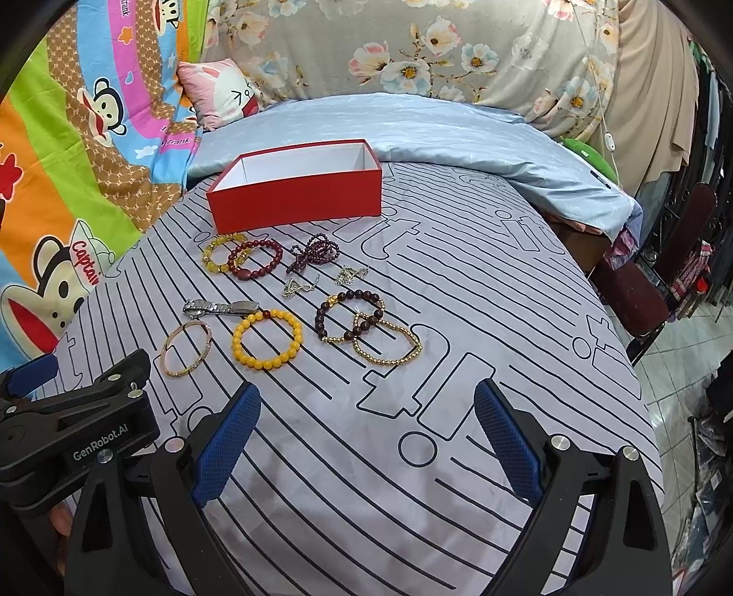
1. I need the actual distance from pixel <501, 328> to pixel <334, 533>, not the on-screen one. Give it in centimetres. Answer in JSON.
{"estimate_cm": 21.2}
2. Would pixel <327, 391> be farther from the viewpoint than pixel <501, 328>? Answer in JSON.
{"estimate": false}
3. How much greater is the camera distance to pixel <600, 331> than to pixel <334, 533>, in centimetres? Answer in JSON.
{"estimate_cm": 9.8}
